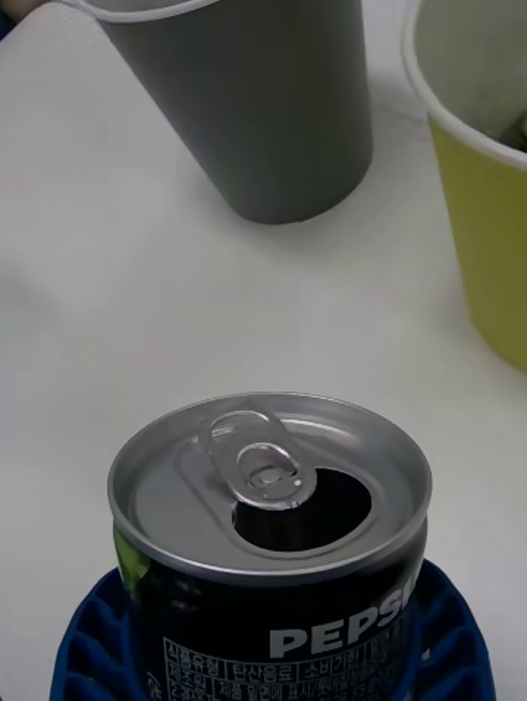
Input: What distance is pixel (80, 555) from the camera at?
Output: 0.445 metres.
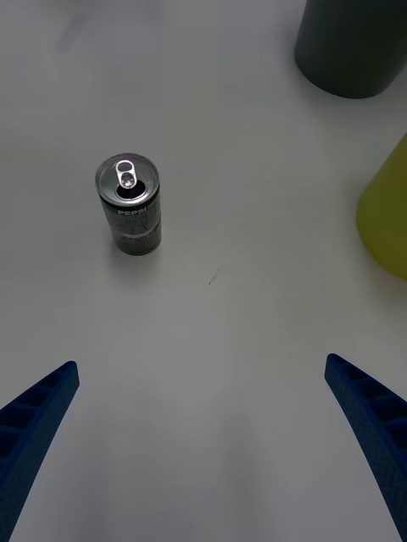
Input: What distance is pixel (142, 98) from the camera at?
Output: 0.431 metres.
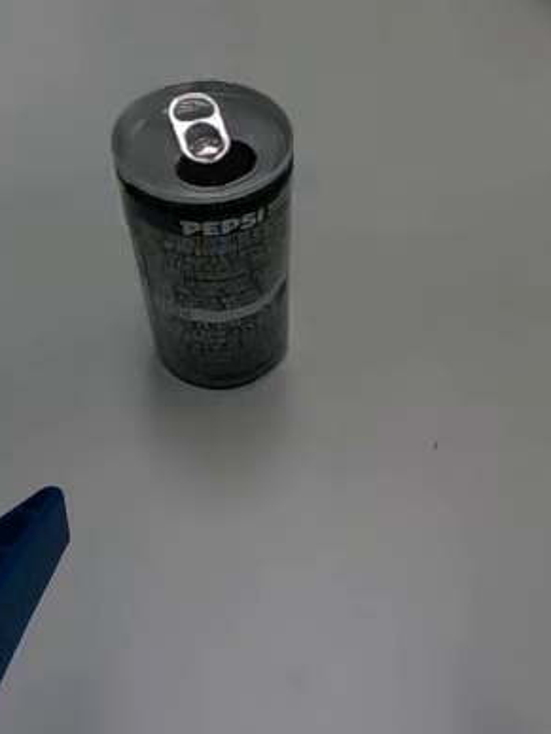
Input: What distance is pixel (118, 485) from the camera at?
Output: 0.261 metres.
